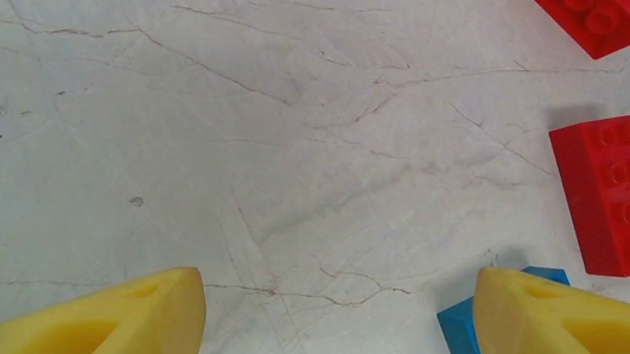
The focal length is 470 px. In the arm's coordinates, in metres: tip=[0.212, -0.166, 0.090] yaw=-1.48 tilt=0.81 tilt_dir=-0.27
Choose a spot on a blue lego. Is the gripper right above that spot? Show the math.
Blue lego: pixel (457, 324)
Going straight down, the gripper lands at: (264, 279)
Gap right in the picture ≈ 0.068 m
Gap up in the picture ≈ -0.016 m
Picture right, in the arm's axes = (cos(yaw), sin(yaw)) = (cos(-1.48), sin(-1.48)) = (0.091, -0.996)
Picture up, in the arm's axes = (-sin(yaw), cos(yaw)) = (0.996, 0.091)
Move = gap right · picture right + gap up · picture up = 0.068 · (0.091, -0.996) + (-0.016) · (0.996, 0.091) = (-0.010, -0.069) m
New position = tip + move = (0.212, -0.166) + (-0.010, -0.069) = (0.202, -0.235) m
Distance to move = √((-0.010)² + (-0.069)²) = 0.070 m
Lined up (within 0.02 m)? 0.070 ≥ 0.02, so no
